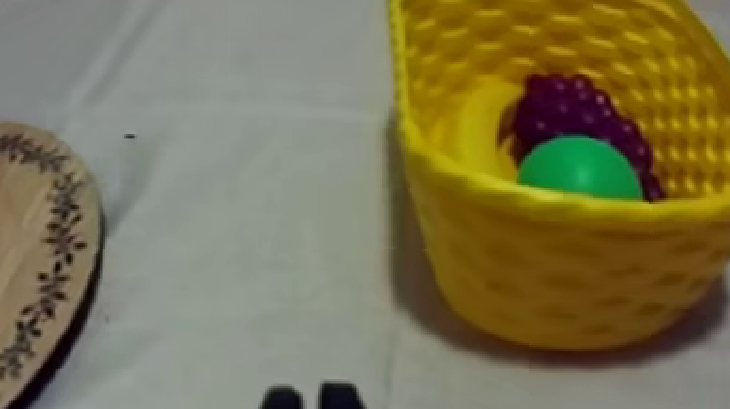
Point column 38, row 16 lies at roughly 58.6 centimeters from the camera.
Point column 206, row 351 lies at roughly 32.9 centimeters from the camera.
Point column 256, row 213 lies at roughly 39.7 centimeters from the camera.
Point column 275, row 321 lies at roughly 34.3 centimeters from the camera.
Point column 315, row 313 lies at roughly 34.6 centimeters from the camera.
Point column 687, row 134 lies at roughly 38.0 centimeters from the camera.
